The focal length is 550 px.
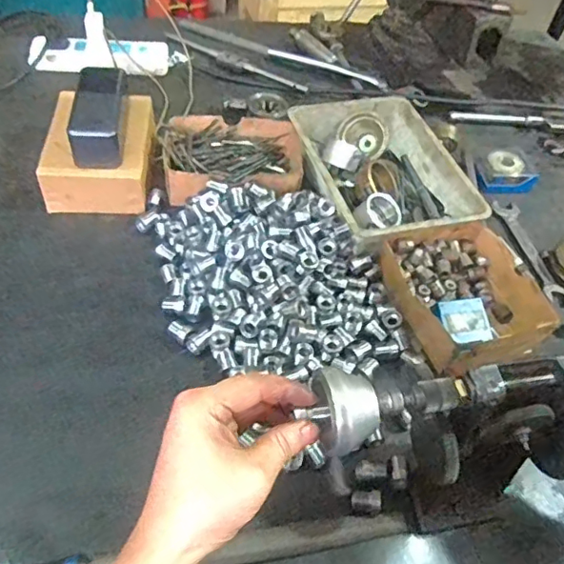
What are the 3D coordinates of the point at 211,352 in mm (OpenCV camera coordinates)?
(-69, 70, 538)

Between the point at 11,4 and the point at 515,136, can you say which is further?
the point at 11,4

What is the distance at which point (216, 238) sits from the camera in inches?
24.35

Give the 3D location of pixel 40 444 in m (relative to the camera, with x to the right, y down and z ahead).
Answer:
(-0.209, 0.140, 0.464)

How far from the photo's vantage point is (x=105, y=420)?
0.485 metres

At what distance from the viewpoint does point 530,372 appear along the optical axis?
374 mm

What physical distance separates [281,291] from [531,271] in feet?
1.052

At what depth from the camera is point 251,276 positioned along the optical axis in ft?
1.910

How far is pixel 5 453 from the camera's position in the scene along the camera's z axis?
454 millimetres

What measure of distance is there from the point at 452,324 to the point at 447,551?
224mm

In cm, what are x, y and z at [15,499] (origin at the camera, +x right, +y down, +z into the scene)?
(-21.6, 17.7, 43.4)

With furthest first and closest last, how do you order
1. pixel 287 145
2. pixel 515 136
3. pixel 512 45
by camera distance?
pixel 512 45 → pixel 515 136 → pixel 287 145

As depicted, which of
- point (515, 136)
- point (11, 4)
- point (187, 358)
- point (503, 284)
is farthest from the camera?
point (11, 4)

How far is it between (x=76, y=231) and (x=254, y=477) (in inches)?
18.25

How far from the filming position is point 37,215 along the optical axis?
0.661 metres

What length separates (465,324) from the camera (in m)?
0.578

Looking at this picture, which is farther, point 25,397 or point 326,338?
point 326,338

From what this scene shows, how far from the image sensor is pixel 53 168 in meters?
0.629

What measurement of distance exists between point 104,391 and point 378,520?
0.887ft

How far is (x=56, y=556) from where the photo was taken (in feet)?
1.323

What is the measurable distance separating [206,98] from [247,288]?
39.9 centimetres

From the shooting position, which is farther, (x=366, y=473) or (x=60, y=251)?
(x=60, y=251)

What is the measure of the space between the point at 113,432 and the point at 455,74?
2.757ft
